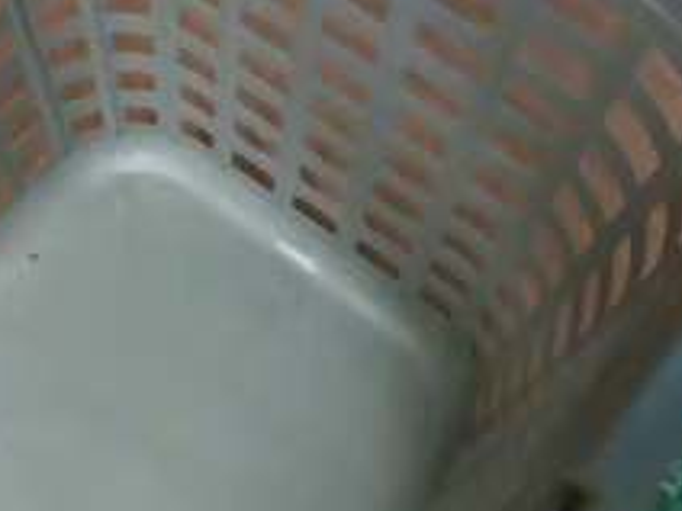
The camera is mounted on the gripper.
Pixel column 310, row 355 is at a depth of 47 cm.
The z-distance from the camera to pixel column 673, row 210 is 28 cm.
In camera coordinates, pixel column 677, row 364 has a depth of 21 cm.
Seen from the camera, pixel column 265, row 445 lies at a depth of 45 cm.
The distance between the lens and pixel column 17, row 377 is 46 cm.
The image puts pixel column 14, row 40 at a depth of 41 cm.
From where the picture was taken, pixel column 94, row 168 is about 50 cm away.
